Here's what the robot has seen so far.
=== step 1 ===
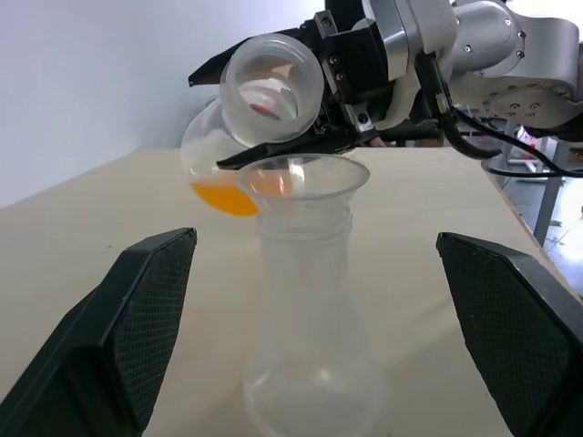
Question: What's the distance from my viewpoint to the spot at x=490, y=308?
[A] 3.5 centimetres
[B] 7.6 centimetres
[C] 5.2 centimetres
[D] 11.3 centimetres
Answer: B

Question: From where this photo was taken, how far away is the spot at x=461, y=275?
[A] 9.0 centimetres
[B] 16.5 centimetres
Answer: A

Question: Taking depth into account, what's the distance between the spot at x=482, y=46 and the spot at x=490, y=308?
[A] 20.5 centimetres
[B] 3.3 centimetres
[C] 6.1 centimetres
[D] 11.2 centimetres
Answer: A

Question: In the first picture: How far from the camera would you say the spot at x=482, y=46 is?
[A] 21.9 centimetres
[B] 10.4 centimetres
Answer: A

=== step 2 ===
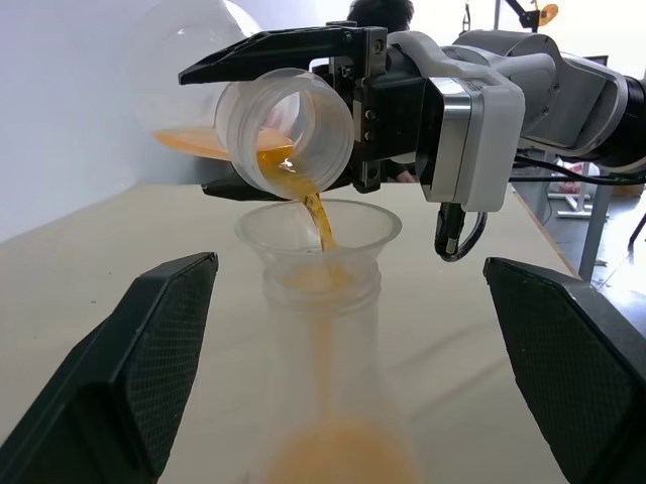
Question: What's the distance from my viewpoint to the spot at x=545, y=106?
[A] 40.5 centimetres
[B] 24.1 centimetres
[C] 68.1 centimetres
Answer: B

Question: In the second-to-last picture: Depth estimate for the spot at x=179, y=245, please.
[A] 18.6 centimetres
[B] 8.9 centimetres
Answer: B

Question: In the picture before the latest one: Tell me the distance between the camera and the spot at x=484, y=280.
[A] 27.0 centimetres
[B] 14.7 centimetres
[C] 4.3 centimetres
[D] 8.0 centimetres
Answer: D

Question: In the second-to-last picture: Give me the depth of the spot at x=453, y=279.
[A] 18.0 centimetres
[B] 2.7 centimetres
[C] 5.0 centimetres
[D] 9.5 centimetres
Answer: D

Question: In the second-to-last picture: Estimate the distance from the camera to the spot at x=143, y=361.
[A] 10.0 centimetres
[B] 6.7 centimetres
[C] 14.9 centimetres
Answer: B

